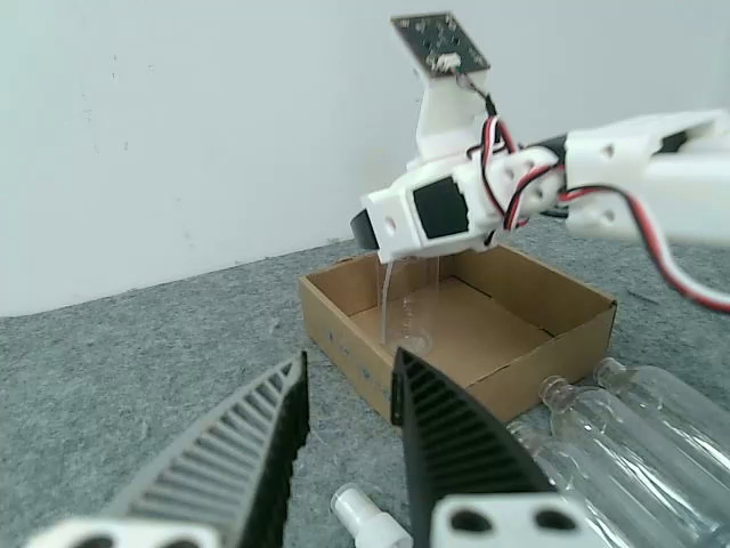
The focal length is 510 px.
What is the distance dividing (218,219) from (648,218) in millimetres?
371

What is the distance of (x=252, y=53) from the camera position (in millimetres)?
424

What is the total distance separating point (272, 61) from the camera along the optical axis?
1.422ft

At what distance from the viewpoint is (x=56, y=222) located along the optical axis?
16.55 inches

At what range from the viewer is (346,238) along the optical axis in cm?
54.3

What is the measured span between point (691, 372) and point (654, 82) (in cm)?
42.7

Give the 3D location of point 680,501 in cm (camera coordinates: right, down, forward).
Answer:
(15.9, 11.3, 25.8)

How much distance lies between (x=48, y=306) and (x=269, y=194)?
0.705ft

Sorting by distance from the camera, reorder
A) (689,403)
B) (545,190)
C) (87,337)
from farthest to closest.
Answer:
(87,337) > (689,403) > (545,190)

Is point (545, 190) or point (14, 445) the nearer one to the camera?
point (545, 190)

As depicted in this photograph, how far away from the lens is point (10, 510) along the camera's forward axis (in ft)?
0.905

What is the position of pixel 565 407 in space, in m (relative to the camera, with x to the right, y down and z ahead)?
(0.122, 0.079, 0.312)

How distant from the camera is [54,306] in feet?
1.476

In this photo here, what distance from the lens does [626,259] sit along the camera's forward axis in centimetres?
48.7

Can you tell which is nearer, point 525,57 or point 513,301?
point 513,301

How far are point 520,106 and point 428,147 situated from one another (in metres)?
0.338

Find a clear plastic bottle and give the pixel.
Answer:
(406, 299)

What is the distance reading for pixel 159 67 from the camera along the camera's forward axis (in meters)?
0.401
